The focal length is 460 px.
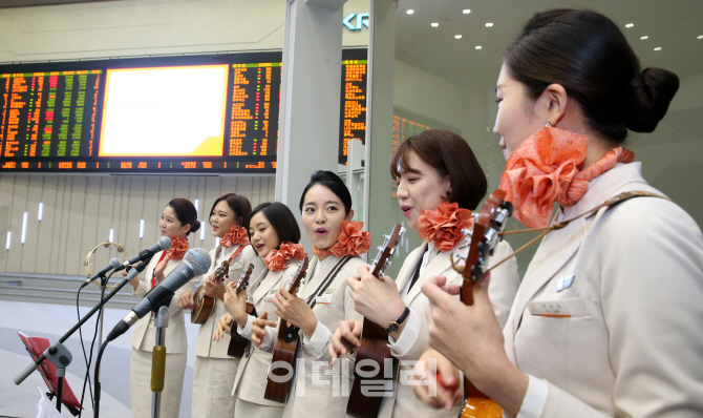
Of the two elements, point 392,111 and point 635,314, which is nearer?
point 635,314

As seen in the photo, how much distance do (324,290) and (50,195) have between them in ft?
35.4

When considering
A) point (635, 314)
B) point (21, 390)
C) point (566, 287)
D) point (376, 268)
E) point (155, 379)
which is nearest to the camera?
point (635, 314)

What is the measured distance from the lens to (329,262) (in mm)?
2256

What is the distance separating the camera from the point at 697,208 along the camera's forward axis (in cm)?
179

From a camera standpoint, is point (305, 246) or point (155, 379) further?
point (305, 246)

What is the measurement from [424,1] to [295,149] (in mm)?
1422

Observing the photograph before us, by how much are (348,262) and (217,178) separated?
8.32 meters

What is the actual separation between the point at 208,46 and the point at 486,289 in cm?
981

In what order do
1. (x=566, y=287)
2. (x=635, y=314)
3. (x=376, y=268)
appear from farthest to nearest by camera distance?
1. (x=376, y=268)
2. (x=566, y=287)
3. (x=635, y=314)

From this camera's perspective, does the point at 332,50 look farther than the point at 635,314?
Yes

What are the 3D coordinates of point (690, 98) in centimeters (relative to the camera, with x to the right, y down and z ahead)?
(135, -44, 183)

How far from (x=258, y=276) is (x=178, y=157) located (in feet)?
17.8

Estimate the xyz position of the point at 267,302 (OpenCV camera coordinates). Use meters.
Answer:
(-0.48, 0.54, 2.64)

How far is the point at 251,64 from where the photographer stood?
7.73 metres

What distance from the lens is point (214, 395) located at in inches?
113

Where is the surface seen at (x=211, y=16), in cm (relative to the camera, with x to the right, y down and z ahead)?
(-289, -397, 952)

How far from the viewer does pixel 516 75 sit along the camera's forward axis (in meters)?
1.01

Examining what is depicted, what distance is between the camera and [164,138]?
8062 mm

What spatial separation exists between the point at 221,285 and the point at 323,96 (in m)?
1.76

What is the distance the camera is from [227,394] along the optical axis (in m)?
2.90

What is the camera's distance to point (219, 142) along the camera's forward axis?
774 centimetres

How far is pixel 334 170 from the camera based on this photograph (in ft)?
12.6
